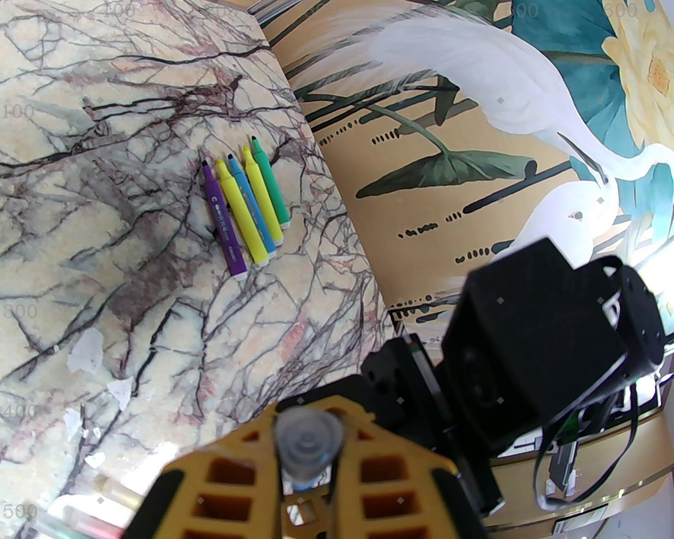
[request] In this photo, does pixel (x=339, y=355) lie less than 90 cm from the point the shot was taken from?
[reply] yep
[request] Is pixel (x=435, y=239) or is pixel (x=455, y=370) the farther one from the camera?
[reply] pixel (x=435, y=239)
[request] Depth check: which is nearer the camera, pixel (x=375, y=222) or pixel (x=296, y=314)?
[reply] pixel (x=296, y=314)
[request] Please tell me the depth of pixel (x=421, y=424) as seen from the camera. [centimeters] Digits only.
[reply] 12.2
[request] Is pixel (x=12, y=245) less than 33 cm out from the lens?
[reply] yep
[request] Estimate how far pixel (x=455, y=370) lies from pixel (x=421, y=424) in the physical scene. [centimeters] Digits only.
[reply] 3.6
